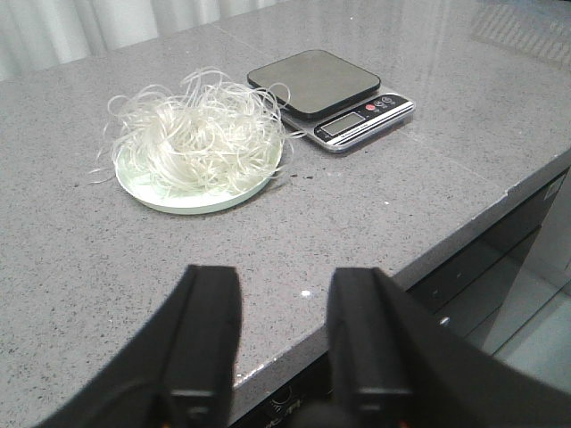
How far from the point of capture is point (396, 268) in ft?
1.250

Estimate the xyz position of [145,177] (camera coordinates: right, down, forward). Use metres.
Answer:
(-0.152, -0.018, 0.476)

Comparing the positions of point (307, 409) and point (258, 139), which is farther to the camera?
point (258, 139)

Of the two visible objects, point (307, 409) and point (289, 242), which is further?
point (289, 242)

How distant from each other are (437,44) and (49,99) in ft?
2.005

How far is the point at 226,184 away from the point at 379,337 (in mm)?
357

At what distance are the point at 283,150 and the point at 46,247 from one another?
266mm

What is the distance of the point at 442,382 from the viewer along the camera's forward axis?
69 mm

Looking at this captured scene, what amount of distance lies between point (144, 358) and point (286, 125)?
1.616 feet

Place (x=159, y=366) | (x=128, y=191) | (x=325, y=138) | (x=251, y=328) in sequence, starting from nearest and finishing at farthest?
(x=159, y=366)
(x=251, y=328)
(x=128, y=191)
(x=325, y=138)

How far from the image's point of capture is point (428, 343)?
7.9 centimetres

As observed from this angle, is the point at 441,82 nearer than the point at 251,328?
No

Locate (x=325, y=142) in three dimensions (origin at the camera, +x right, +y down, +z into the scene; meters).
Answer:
(0.044, -0.059, 0.493)

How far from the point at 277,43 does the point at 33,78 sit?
1.301 feet

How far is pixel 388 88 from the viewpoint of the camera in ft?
1.893

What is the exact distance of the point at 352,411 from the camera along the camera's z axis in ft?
0.259

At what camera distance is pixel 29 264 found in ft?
1.321

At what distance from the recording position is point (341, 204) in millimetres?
445

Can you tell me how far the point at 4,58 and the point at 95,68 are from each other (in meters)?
0.137

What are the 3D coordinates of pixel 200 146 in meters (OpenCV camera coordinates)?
(-0.085, -0.047, 0.432)

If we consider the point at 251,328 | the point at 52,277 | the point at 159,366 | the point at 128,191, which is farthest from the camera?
the point at 128,191

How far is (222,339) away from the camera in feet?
0.286

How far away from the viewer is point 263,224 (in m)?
0.429
